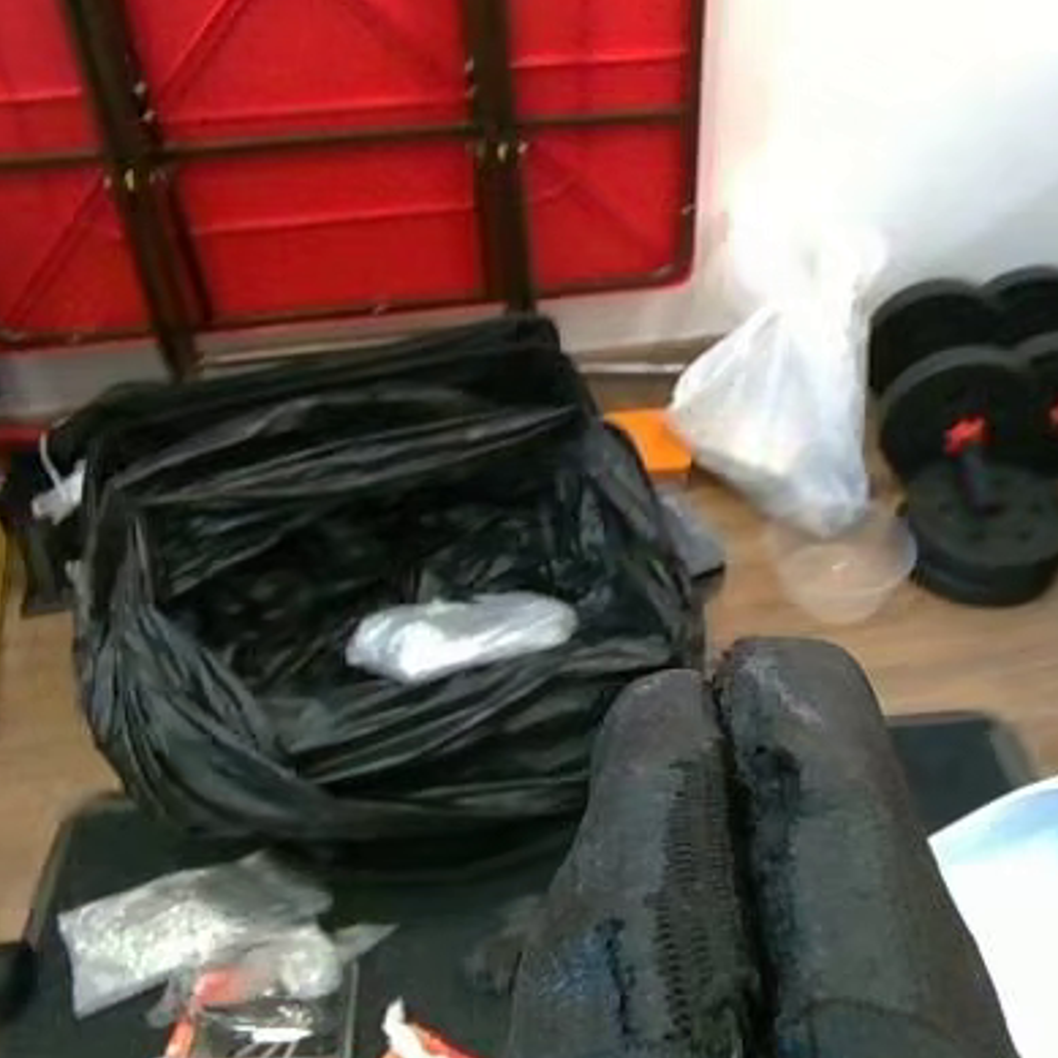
need distance the white plastic bag at pixel x=784, y=406 to the open black rubbish bag at pixel x=349, y=596
Give it in meters. Answer in JSON.
Answer:
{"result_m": 0.6}
Compared to 1 meter, is the open black rubbish bag at pixel x=349, y=596 wider? Answer in JSON.
Answer:
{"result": false}
